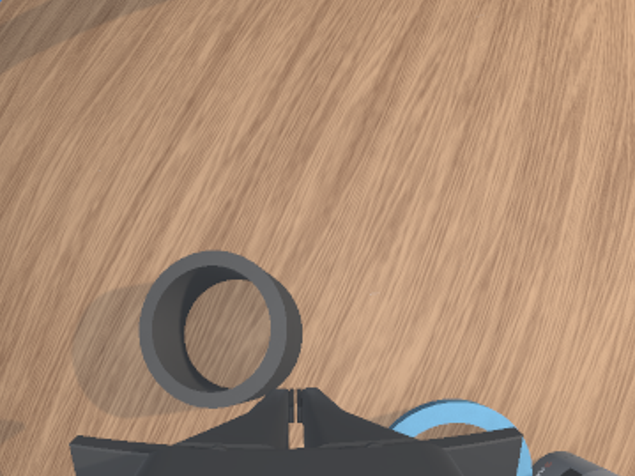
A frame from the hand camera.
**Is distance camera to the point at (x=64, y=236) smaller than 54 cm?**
Yes

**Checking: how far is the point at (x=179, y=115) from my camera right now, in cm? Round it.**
Roughly 36 cm

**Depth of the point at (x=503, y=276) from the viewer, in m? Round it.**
Roughly 0.29 m

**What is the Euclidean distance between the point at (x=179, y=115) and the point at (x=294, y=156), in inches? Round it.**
Roughly 4 in

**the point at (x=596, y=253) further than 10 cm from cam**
Yes

